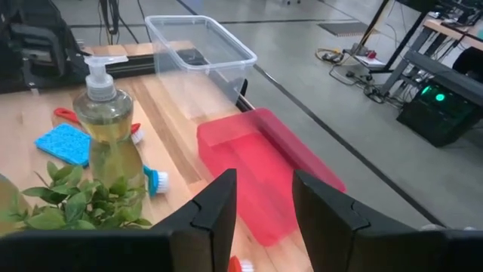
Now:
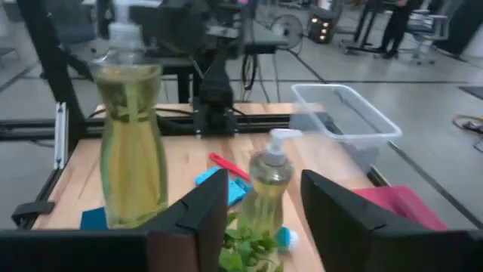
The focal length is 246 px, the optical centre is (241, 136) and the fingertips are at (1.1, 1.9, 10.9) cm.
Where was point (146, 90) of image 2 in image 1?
out of view
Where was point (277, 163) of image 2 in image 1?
[107, 98]
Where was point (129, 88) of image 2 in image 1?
out of view
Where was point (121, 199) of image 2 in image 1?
out of view
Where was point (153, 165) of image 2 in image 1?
out of view
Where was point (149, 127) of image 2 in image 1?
out of view
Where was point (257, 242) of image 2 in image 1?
[105, 190]
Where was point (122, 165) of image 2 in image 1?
out of view
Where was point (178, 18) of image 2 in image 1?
out of view
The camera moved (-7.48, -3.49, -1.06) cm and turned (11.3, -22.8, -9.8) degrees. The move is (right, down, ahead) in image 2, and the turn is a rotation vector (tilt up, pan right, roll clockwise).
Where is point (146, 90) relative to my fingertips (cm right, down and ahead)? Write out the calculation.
Same point in image 1: out of view, so can't triangulate
Estimated depth ≈ 24.1 cm
Right of the camera = (x - centre x) * depth / focal length = (146 - 241) * 24.1 / 246 = -9.3 cm
Down from the camera = (y - centre y) * depth / focal length = (90 - 136) * 24.1 / 246 = -4.5 cm
From the fingertips = (right, down, depth) - fingertips = (-9.3, -4.5, 24.1) - (1.1, 1.9, 10.9) = (-10.4, -6.4, 13.2) cm
Is that point where the fingertips would close? no
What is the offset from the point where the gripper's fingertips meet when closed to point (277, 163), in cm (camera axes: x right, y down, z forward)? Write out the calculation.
Same point in image 1: (107, 98)
Lens distortion: small
With the camera's turn undone = (107, 98) rotated by (-11.3, 22.8, 9.8) degrees = (220, 137)
Parallax in x = 220 - 277 = -57 px
Pixels from centre = 220 - 241 = -21 px
Depth = (focal length * move right - pixels from centre * move ahead) / parallax = (246 * (-7.48) - (-21) * (-1.06)) / (-57) = (-1840.08 - 22.26) / (-57) = -1862.34 / (-57) = 32.7 cm
Right of the camera = (x - centre x) * depth / focal length = (277 - 241) * 32.7 / 246 = 4.8 cm
Down from the camera = (y - centre y) * depth / focal length = (163 - 136) * 32.7 / 246 = 3.6 cm
From the fingertips = (right, down, depth) - fingertips = (4.8, 3.6, 32.7) - (1.1, 1.9, 10.9) = (3.7, 1.7, 21.8) cm
Is that point where the fingertips would close? no
